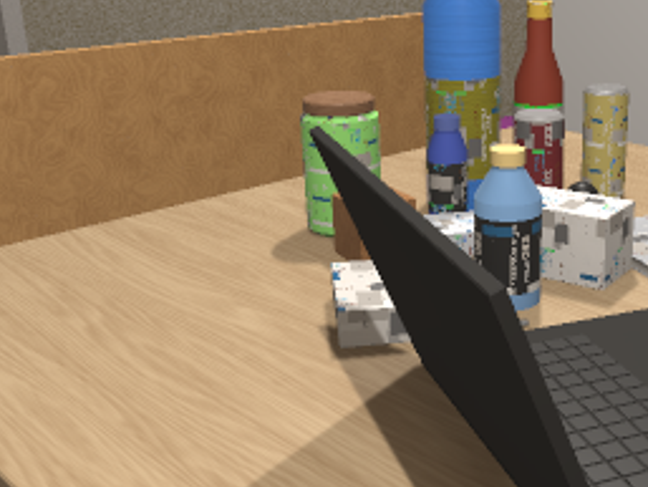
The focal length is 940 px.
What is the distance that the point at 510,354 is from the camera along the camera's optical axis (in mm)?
378

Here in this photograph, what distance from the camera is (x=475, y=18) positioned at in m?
1.017

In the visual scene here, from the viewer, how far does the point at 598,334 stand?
0.730m

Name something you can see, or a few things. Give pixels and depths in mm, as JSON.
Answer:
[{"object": "bottle", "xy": [447, 167], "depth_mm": 1024}, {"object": "laptop", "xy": [641, 430], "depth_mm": 588}, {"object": "can", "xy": [606, 137], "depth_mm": 1077}]

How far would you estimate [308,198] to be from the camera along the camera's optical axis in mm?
1036

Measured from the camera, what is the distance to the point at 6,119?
1.130m

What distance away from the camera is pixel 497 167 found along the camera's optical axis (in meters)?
0.795

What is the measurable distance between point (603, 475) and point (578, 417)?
70 millimetres

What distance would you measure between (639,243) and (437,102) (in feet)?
0.935

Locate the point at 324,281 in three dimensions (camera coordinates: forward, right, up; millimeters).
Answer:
(914, 2, -37)

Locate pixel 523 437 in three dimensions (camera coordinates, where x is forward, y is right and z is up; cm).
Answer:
(45.4, 9.8, -9.6)

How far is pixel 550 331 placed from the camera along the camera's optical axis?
2.433 feet

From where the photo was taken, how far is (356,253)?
94.0 cm
